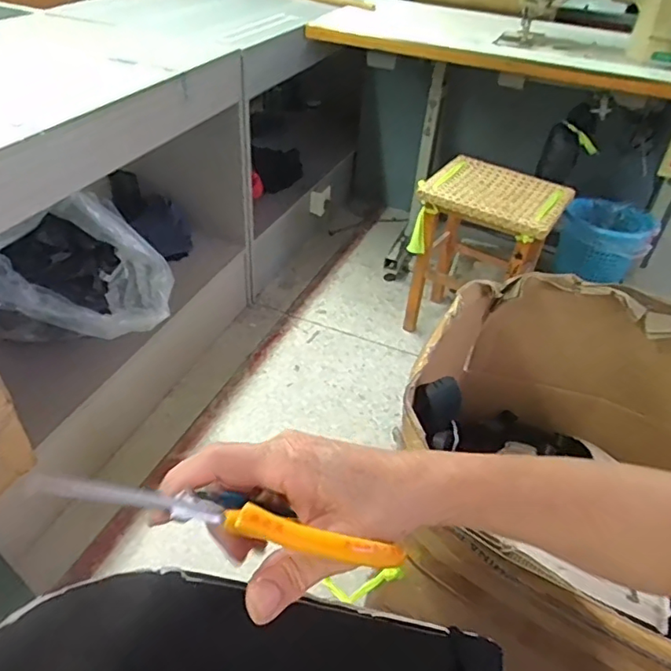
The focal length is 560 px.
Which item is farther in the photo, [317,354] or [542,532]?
[317,354]

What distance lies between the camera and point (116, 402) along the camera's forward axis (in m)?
1.411

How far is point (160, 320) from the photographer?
1.198m

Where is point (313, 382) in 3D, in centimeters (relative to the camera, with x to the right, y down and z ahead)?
(-6.3, 13.2, 157.2)

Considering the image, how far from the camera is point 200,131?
4.699ft

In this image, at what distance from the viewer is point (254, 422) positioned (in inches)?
57.06

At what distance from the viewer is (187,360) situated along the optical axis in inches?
61.34

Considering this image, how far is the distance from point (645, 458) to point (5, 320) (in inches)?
51.40

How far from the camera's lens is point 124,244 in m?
1.150

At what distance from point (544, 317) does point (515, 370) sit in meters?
0.141

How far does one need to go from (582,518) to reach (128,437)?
1319mm

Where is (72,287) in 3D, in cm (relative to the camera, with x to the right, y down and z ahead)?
(-53.3, -9.6, 113.2)

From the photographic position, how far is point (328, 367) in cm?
161.2

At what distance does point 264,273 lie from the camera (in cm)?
201.1

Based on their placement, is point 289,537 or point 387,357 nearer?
point 289,537

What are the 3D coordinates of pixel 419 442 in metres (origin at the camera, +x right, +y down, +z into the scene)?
(0.097, 0.125, 0.649)

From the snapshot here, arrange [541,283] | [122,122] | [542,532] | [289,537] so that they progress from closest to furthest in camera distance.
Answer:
[289,537] → [542,532] → [541,283] → [122,122]

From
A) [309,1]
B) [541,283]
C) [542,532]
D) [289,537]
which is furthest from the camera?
[309,1]

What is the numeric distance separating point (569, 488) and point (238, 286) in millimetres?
1483

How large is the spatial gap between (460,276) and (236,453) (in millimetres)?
1763

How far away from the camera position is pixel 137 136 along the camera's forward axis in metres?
1.168

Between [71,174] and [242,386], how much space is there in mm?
686
